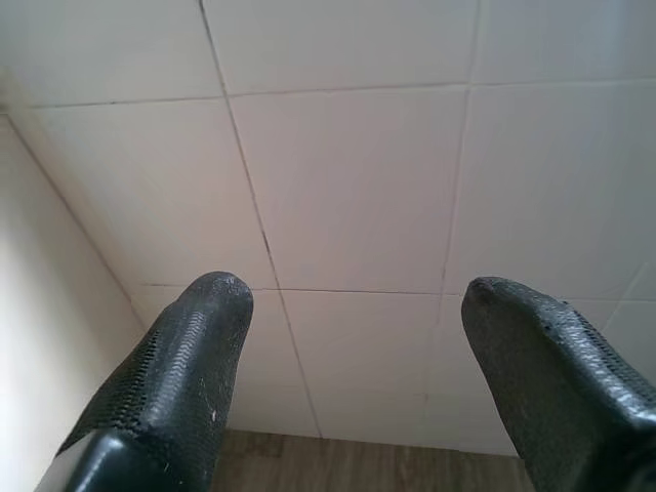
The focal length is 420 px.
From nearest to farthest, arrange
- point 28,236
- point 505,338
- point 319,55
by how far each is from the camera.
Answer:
point 505,338
point 319,55
point 28,236

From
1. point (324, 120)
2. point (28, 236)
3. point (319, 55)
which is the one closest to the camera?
point (319, 55)

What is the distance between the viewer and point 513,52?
0.933 feet

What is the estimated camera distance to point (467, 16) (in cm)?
27.2

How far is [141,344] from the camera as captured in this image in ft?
0.222

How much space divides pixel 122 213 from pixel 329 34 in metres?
0.299

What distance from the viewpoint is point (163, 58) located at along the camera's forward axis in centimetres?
31.8

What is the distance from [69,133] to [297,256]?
24.8cm

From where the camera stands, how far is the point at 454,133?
0.333 metres

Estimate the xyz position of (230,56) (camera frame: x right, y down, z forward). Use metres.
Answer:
(-0.075, -0.141, 0.311)

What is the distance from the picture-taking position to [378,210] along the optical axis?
400 mm

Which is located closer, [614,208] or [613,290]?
[614,208]

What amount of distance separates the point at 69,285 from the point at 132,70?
9.57 inches

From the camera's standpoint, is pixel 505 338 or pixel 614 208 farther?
pixel 614 208

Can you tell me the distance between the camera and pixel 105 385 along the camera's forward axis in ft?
0.201

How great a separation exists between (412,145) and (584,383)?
1.000ft

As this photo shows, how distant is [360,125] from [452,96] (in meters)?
0.074

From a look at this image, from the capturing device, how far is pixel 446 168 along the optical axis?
35.8 cm

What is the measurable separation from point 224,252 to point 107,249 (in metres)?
0.142

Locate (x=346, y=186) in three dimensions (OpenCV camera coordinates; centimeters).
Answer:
(1.5, -5.5, 38.5)

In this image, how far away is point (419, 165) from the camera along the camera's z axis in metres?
0.359

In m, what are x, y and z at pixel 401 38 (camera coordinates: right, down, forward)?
(0.049, -0.143, 0.287)

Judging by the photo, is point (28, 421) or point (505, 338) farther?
point (28, 421)
